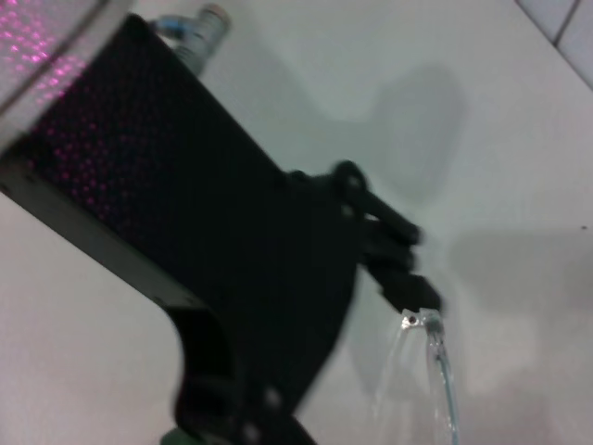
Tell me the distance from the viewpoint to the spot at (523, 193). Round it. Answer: roughly 39 centimetres
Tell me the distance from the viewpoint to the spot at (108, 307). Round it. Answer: roughly 37 centimetres
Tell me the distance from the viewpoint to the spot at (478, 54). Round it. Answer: roughly 43 centimetres
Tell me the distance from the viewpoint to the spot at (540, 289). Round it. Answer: roughly 36 centimetres
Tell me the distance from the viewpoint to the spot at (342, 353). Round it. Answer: roughly 35 centimetres
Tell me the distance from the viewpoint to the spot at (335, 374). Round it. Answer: roughly 35 centimetres
